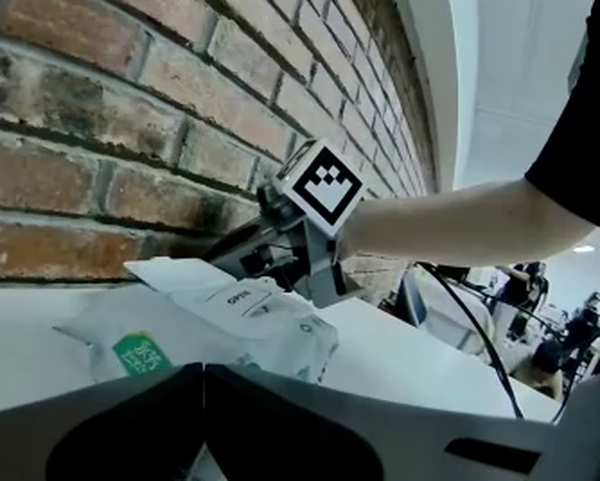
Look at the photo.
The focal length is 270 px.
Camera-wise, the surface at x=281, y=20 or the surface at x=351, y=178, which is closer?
surface at x=351, y=178
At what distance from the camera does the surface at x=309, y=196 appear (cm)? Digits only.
24.0
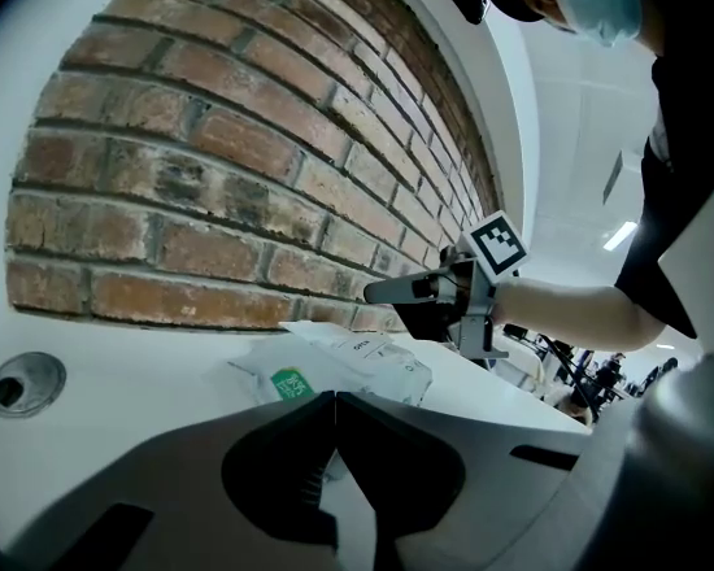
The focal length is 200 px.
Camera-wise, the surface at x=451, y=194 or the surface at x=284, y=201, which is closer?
surface at x=284, y=201
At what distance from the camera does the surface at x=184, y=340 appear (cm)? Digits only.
15.4
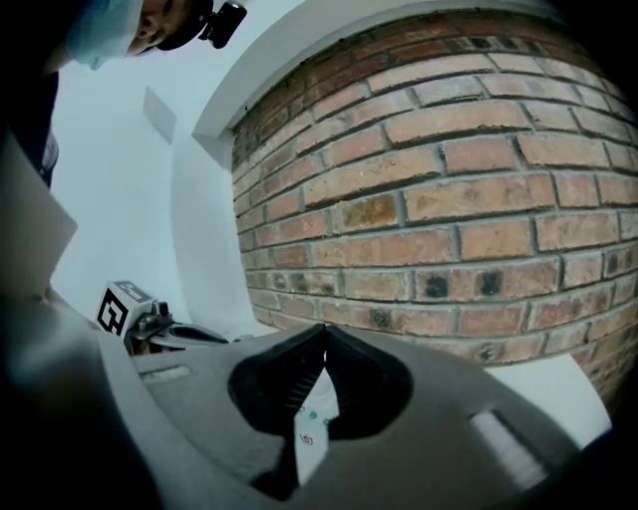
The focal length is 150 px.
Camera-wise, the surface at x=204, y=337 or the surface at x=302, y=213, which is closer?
surface at x=204, y=337
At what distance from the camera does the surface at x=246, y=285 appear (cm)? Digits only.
47.5
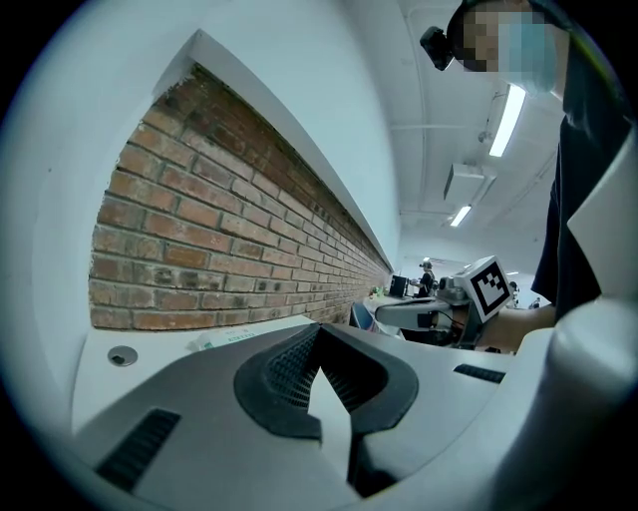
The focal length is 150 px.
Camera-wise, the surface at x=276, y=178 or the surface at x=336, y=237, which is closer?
surface at x=276, y=178
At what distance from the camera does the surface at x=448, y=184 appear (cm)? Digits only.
212.5
